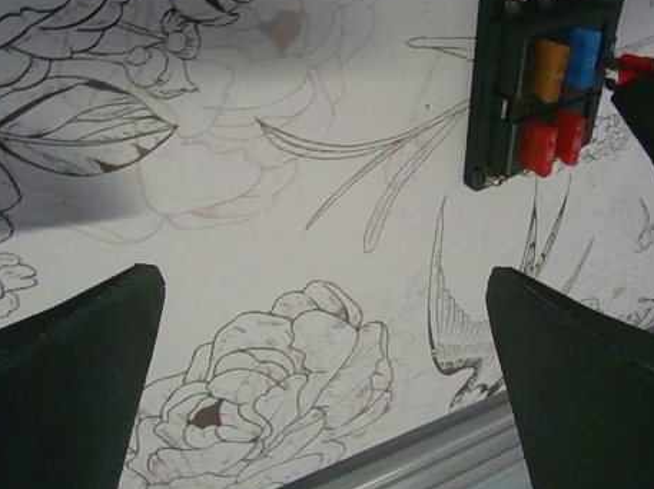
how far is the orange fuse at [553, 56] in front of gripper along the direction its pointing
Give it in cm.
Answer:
7.4 cm
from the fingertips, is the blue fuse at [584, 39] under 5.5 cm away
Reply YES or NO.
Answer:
NO
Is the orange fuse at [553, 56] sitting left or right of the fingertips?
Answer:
right
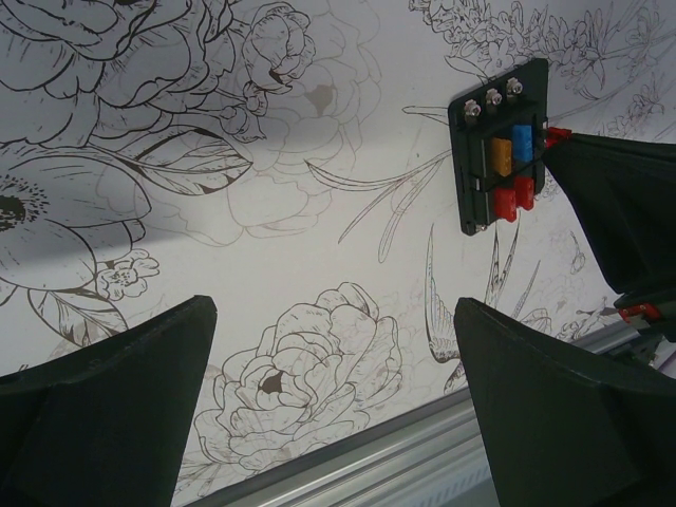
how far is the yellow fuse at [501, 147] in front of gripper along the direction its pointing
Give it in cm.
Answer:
9.3 cm
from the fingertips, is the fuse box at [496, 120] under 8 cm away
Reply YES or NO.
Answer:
NO
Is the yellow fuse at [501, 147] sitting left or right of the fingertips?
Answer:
right
